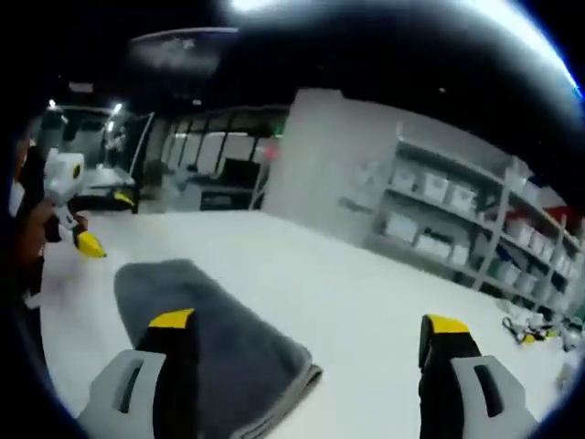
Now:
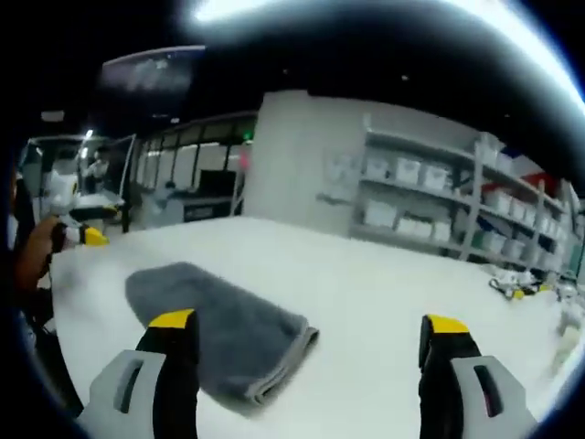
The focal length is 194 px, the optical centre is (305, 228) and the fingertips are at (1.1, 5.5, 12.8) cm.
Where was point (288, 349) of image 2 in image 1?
[284, 391]
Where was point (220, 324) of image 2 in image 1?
[216, 346]
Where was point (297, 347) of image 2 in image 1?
[295, 388]
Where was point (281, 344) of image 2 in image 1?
[278, 380]
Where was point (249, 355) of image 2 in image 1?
[239, 392]
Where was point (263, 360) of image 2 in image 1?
[256, 402]
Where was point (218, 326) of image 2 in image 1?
[213, 347]
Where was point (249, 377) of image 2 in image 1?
[236, 421]
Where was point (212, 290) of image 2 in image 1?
[211, 300]
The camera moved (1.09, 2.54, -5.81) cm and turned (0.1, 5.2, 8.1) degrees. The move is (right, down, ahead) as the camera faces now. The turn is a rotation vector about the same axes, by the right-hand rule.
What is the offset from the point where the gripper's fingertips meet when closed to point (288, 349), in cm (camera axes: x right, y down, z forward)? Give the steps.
Same point in image 1: (284, 391)
Lens distortion: too large to triangulate
Depth ≈ 21.4 cm
Right of the camera ≈ -2.1 cm
Down from the camera ≈ 15.6 cm
From the fingertips = (right, down, depth) − fingertips = (-2.1, 15.6, 21.4) − (1.1, 5.5, 12.8) = (-3.2, 10.1, 8.6) cm
Would closing now pinch that exact spot? no
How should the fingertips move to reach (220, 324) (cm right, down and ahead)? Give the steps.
Same point in image 1: (216, 346)
Lens distortion: too large to triangulate
Depth ≈ 23.3 cm
Right of the camera ≈ -12.0 cm
Down from the camera ≈ 13.6 cm
From the fingertips = (right, down, depth) − fingertips = (-12.0, 13.6, 23.3) − (1.1, 5.5, 12.8) = (-13.1, 8.1, 10.5) cm
Would closing now pinch that exact spot? no
